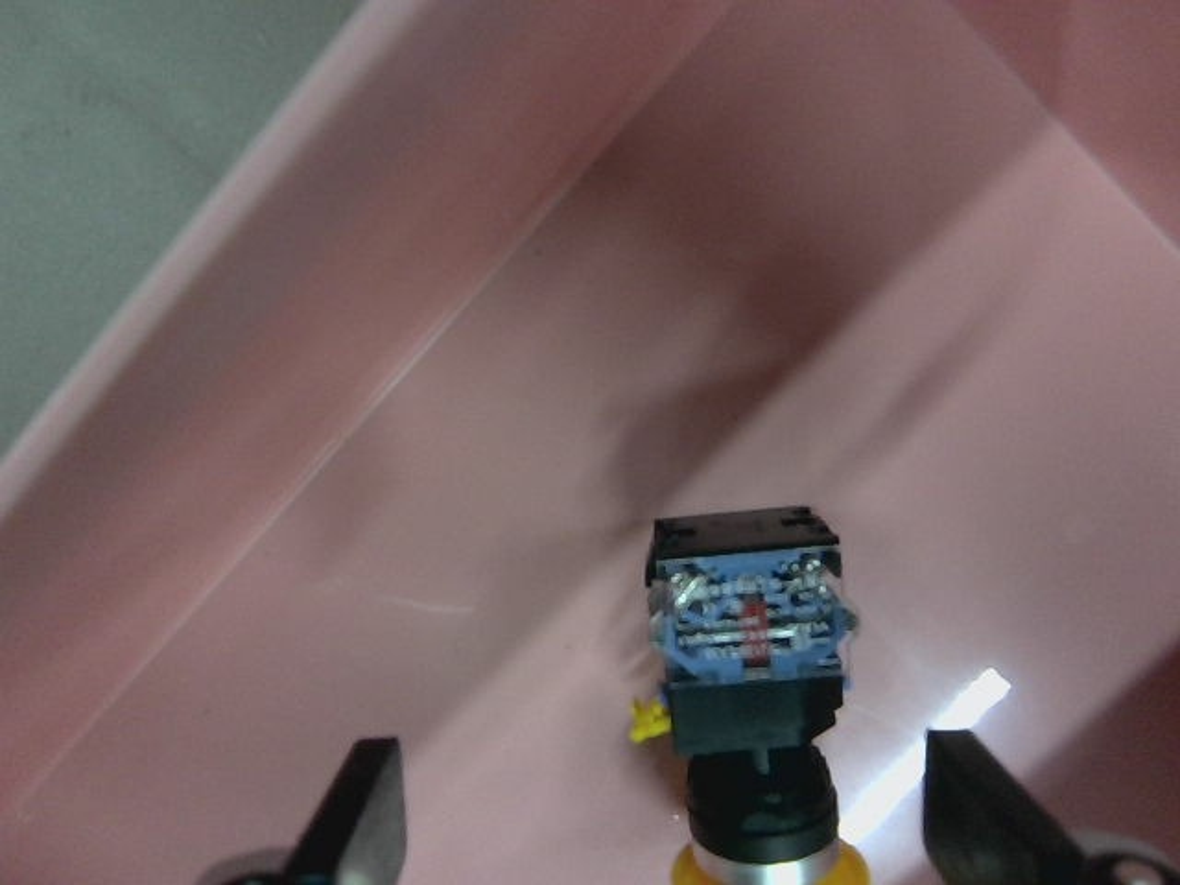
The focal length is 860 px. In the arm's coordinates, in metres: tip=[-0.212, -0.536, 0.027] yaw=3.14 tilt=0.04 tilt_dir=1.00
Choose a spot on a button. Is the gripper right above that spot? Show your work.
Button: pixel (747, 692)
Spot straight below the gripper: (655, 734)
Error right in the picture ≈ 0.016 m
Error up in the picture ≈ 0.015 m
Picture right, in the arm's axes = (cos(yaw), sin(yaw)) = (cos(3.14), sin(3.14)) = (-1.000, 0.002)
Picture up, in the arm's axes = (-sin(yaw), cos(yaw)) = (-0.002, -1.000)
Move = error right * picture right + error up * picture up = 0.016 * (-1.000, 0.002) + 0.015 * (-0.002, -1.000) = (-0.016, -0.015) m
Target = tip + move = (-0.212, -0.536) + (-0.016, -0.015) = (-0.228, -0.551) m
Distance to move = sqrt((-0.016)^2 + (-0.015)^2) = 0.022 m
Lined up (within 0.02 m)? 0.022 >= 0.02, so no
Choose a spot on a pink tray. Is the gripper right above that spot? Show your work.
Pink tray: pixel (371, 277)
Spot straight below the gripper: (655, 734)
Error right in the picture ≈ -0.038 m
Error up in the picture ≈ 0.088 m
Picture right, in the arm's axes = (cos(yaw), sin(yaw)) = (cos(3.14), sin(3.14)) = (-1.000, 0.002)
Picture up, in the arm's axes = (-sin(yaw), cos(yaw)) = (-0.002, -1.000)
Move = error right * picture right + error up * picture up = -0.038 * (-1.000, 0.002) + 0.088 * (-0.002, -1.000) = (0.038, -0.088) m
Target = tip + move = (-0.212, -0.536) + (0.038, -0.088) = (-0.174, -0.624) m
Distance to move = sqrt(0.038^2 + (-0.088)^2) = 0.096 m
Lined up (within 0.02 m)? 0.096 >= 0.02, so no
